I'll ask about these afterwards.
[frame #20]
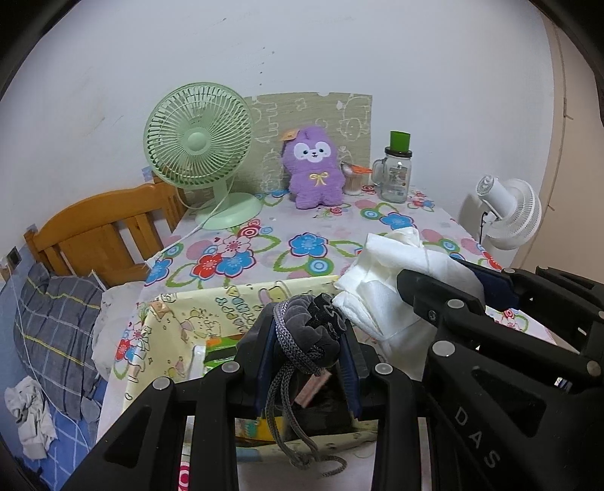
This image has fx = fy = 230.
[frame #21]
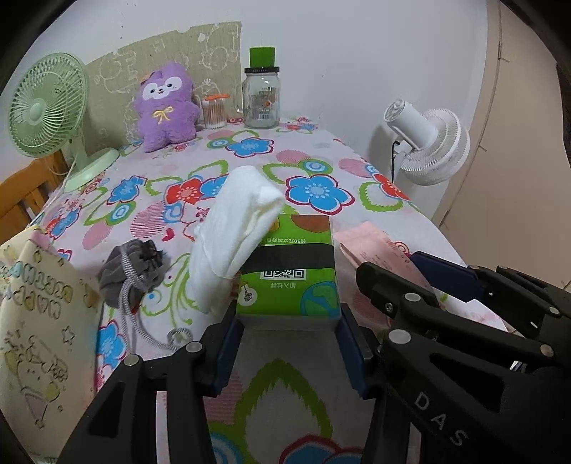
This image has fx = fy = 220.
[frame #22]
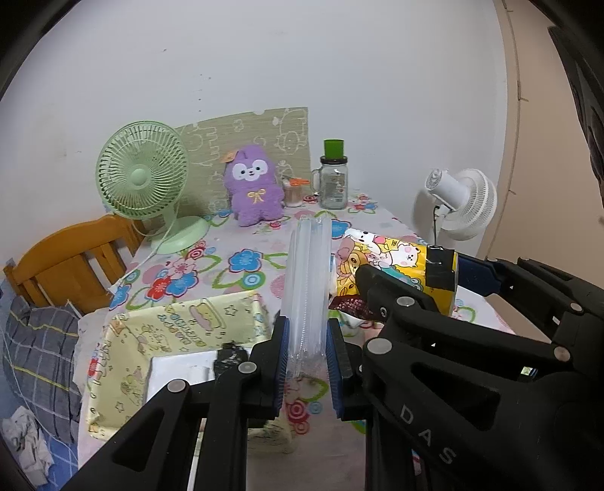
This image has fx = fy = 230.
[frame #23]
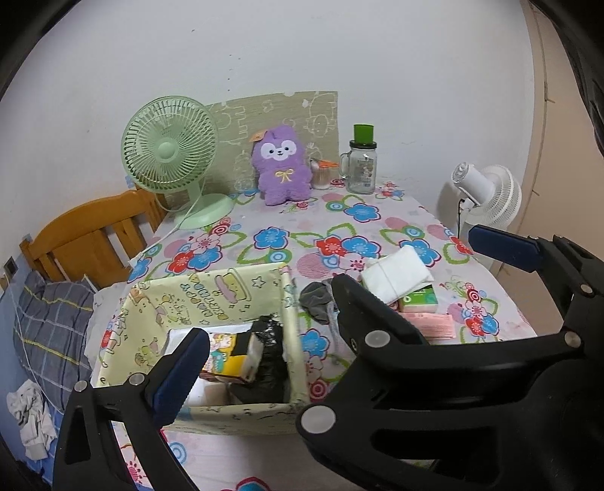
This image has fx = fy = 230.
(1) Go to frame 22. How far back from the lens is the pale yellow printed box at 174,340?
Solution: I'd say 25.3 cm.
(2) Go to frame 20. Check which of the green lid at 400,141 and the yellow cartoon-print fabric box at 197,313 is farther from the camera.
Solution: The green lid lies farther out.
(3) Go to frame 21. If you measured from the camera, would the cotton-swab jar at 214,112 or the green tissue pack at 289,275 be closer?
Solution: It's the green tissue pack.
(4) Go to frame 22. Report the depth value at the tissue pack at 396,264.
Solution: Approximately 12.2 cm.
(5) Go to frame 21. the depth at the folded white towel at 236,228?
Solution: That's 10.1 cm.
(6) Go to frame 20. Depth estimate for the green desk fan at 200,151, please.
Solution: 35.3 cm, roughly.
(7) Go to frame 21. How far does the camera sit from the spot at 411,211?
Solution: Around 24.4 cm.
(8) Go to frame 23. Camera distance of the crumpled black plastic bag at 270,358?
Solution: 22.9 cm or so.
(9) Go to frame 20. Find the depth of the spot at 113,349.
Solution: Around 33.4 cm.
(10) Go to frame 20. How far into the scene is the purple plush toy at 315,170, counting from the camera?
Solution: About 52.0 cm.
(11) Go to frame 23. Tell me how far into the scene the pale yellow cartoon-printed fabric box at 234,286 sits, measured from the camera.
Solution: Somewhere near 25.0 cm.
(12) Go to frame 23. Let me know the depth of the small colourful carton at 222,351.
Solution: It's about 20.7 cm away.
